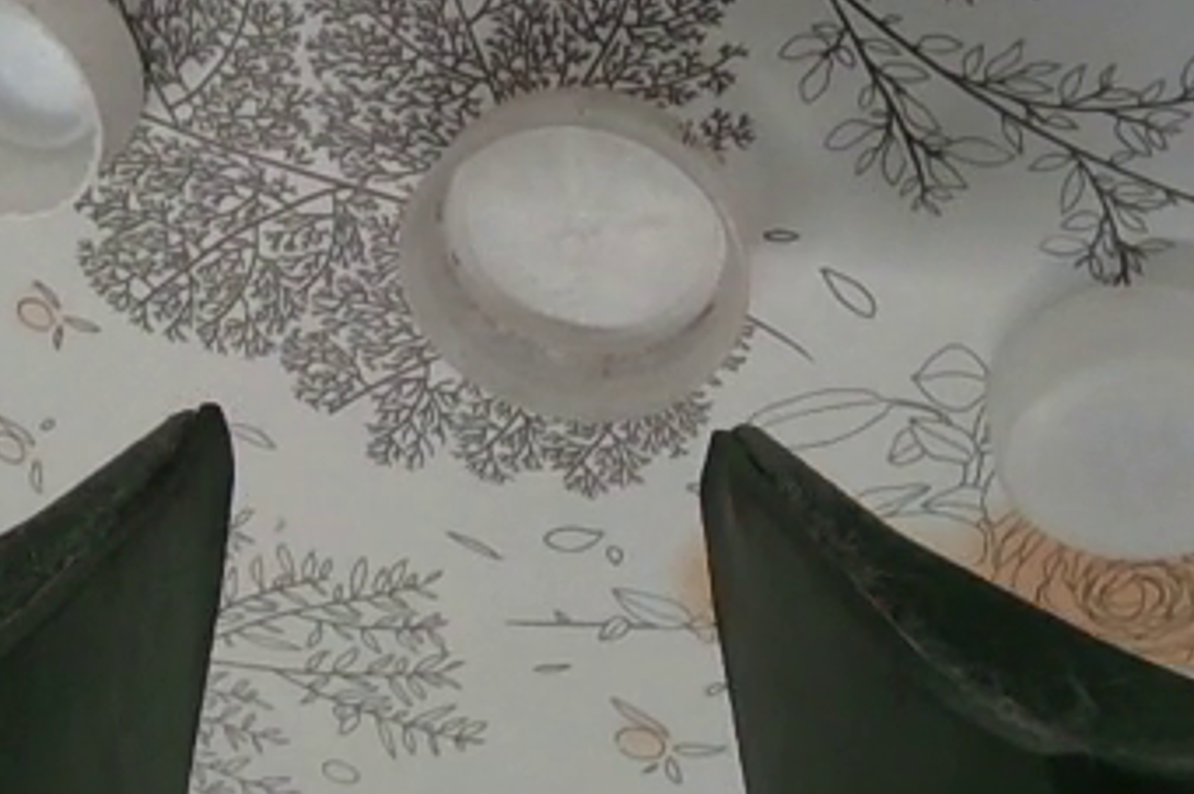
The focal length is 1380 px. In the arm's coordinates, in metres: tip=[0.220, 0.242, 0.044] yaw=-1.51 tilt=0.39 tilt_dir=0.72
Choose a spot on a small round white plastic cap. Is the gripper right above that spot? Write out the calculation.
Small round white plastic cap: at (1146, 431)
Where the gripper would land: (516, 319)
Error right in the image ~ 0.073 m
Error up in the image ~ -0.003 m
Image right, in the arm's axes = (cos(yaw), sin(yaw)) = (cos(-1.51), sin(-1.51)) = (0.061, -0.998)
Image up, in the arm's axes = (-sin(yaw), cos(yaw)) = (0.998, 0.061)
Move = error right * image right + error up * image up = 0.073 * (0.061, -0.998) + (-0.003) * (0.998, 0.061) = (0.001, -0.073) m
New position = tip + move = (0.220, 0.242) + (0.001, -0.073) = (0.221, 0.169) m
Distance to move = sqrt(0.001**2 + (-0.073)**2) = 0.073 m
Lined up (within 0.02 m)? 0.073 >= 0.02, so no
